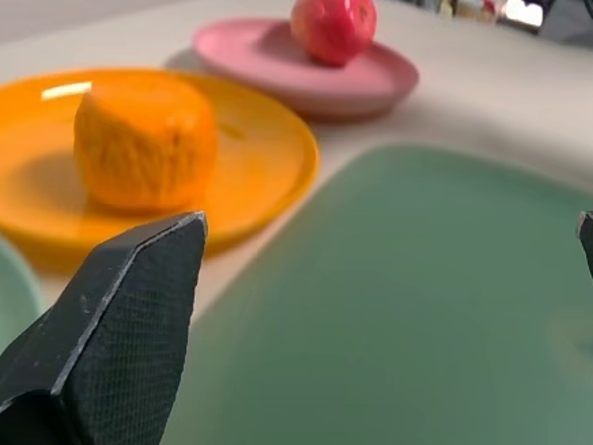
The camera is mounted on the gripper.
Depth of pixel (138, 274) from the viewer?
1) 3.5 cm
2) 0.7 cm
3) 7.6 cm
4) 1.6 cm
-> 3
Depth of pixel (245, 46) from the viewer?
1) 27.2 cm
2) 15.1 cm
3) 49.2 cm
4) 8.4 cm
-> 3
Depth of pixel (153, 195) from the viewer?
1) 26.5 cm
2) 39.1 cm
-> 1
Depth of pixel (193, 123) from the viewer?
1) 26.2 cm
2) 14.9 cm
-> 1
